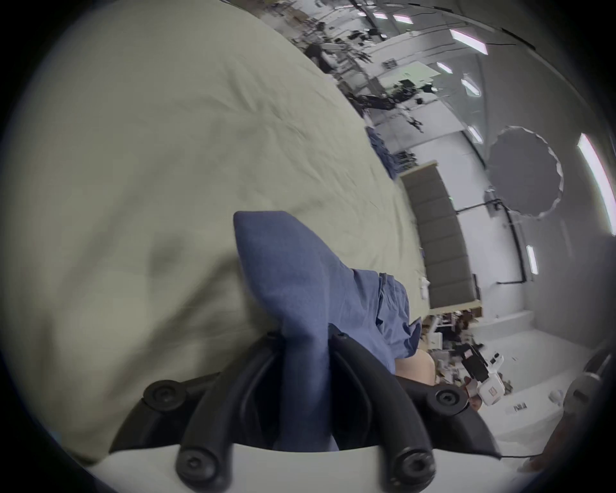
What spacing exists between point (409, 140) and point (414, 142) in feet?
0.397

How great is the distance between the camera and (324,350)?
7.5 centimetres

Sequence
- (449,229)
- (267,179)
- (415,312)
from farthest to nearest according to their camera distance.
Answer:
(449,229), (415,312), (267,179)

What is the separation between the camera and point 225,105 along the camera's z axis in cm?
13.9

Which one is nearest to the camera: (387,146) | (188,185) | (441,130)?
(188,185)

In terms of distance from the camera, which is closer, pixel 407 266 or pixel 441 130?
pixel 407 266

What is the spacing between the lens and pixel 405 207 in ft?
3.181

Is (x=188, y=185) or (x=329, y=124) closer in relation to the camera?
(x=188, y=185)

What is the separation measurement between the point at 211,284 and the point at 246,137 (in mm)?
143

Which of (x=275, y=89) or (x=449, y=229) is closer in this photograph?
(x=275, y=89)

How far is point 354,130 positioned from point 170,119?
2.023ft

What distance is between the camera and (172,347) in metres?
0.076

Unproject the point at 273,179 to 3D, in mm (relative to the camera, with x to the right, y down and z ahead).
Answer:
(-35, -68, 171)

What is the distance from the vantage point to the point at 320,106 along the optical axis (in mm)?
355

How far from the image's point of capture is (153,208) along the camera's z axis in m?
0.083

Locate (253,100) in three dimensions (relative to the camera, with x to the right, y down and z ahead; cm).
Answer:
(-6.8, -18.4, 17.4)

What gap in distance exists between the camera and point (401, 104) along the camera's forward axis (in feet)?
6.028

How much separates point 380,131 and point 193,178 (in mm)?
3907

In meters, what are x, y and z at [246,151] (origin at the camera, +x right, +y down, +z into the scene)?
(-0.058, -0.091, 0.151)

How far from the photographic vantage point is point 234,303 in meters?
0.114

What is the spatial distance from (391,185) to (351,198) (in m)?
0.623

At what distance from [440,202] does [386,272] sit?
1221mm

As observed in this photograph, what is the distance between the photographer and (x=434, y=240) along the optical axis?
3.740 ft
